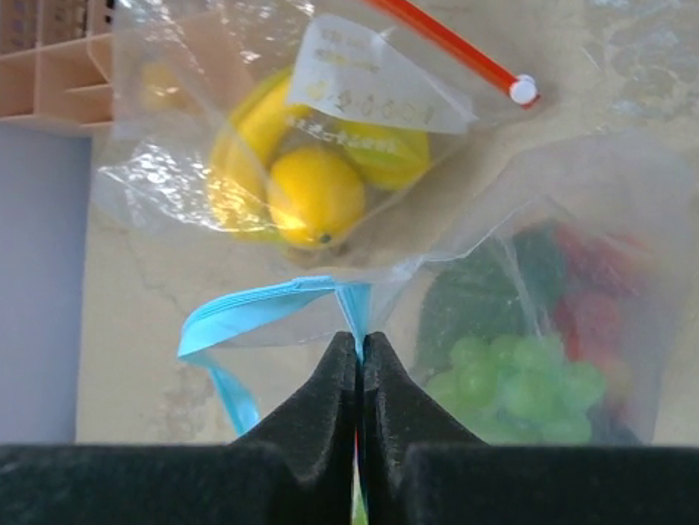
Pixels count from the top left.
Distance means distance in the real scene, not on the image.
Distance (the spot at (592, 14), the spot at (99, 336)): 22.4 inches
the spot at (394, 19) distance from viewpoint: 12.8 inches
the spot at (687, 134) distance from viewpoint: 13.3 inches
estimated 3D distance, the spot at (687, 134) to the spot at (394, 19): 7.3 inches
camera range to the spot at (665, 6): 13.6 inches
